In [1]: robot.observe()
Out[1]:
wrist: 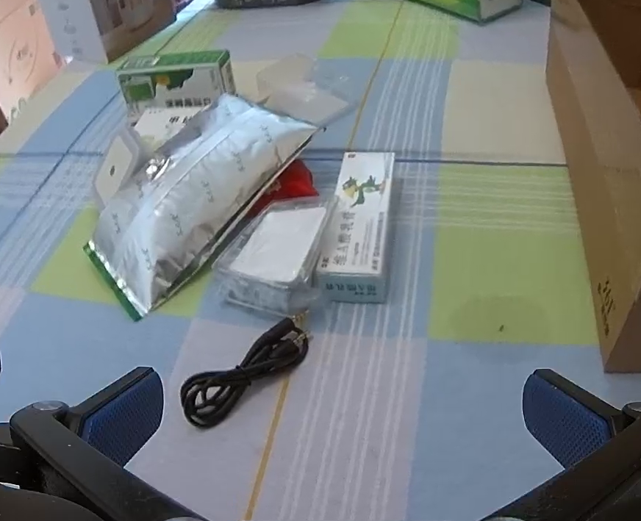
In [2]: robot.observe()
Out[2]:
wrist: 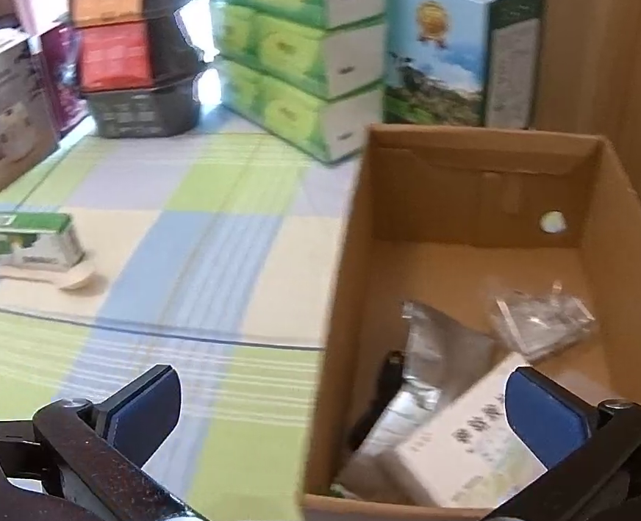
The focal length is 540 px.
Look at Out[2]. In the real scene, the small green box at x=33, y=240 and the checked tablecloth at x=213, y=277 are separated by 20.0 centimetres, point to point.
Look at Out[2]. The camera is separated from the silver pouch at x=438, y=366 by 35.7 centimetres.
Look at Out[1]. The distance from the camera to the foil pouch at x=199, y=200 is 36.5 centimetres.
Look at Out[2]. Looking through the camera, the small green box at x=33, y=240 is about 52.1 centimetres away.
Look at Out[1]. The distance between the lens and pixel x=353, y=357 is 31.3 centimetres.
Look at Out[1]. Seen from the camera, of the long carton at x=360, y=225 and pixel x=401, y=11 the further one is pixel x=401, y=11.
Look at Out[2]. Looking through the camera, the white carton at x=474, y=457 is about 29.6 centimetres away.
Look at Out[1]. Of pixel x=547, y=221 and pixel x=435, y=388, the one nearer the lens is pixel x=435, y=388.
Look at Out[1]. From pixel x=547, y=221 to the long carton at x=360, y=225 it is 13.7 centimetres.
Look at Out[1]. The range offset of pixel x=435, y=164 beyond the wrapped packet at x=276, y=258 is 10.2 centimetres.
